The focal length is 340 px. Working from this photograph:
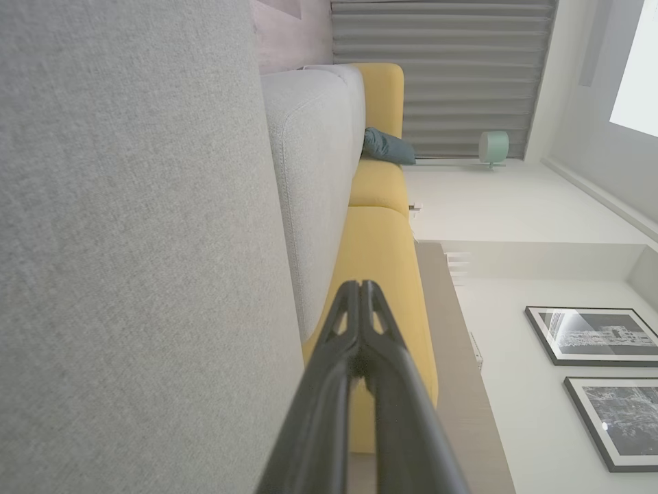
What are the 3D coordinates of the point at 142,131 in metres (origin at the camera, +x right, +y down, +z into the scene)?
(-0.098, -0.061, 0.184)

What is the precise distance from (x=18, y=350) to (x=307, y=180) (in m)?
0.584

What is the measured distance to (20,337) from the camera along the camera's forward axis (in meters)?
0.126

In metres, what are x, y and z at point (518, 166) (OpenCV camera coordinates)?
(2.022, -0.865, 3.426)

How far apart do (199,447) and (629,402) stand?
70.69 inches

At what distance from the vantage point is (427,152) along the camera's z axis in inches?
148.52

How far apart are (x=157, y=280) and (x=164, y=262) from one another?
0.012 metres

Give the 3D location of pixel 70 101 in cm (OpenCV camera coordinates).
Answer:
(-10.6, -6.0, 14.4)

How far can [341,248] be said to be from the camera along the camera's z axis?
4.480 feet

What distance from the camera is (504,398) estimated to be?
1.363 metres

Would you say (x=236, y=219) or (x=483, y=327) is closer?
(x=236, y=219)

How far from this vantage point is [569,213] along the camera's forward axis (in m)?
2.355

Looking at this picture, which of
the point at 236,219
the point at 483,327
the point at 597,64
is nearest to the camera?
the point at 236,219

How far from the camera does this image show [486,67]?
130.01 inches

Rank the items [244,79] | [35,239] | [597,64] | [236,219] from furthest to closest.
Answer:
[597,64]
[244,79]
[236,219]
[35,239]

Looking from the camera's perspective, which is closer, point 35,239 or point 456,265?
point 35,239

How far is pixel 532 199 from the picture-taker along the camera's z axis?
8.600 feet

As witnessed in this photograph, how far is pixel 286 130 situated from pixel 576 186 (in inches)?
127.40

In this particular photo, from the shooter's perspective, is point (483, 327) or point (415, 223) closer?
point (483, 327)

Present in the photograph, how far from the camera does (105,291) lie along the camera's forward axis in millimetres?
161

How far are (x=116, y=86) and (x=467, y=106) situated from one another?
12.949 feet

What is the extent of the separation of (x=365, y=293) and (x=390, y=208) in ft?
5.676

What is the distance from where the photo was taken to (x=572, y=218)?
2.270m
